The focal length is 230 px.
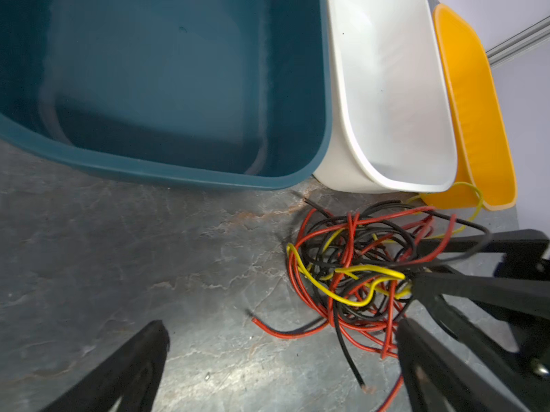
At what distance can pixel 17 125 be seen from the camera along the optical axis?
7.1cm

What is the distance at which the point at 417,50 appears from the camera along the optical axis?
0.260 m

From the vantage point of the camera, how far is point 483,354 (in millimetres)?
136

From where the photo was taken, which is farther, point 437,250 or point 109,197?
point 437,250

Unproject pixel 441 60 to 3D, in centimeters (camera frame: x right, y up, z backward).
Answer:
(18.2, 14.9, -25.1)

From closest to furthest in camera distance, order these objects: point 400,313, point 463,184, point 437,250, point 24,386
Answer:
point 24,386 < point 437,250 < point 400,313 < point 463,184

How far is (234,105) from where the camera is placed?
0.597 feet

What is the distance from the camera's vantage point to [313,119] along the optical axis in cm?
15.0

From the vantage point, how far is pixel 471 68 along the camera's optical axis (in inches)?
13.95

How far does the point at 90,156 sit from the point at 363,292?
189 millimetres

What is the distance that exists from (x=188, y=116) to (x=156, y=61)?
39 mm

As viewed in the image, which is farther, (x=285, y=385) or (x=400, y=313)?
(x=400, y=313)

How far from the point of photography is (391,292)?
0.172 metres

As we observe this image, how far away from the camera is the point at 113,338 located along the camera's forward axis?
128 millimetres

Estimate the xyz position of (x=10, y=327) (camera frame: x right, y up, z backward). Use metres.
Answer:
(-0.123, -0.053, -0.110)

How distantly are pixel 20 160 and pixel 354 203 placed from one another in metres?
0.247

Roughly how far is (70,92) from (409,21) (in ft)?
1.095
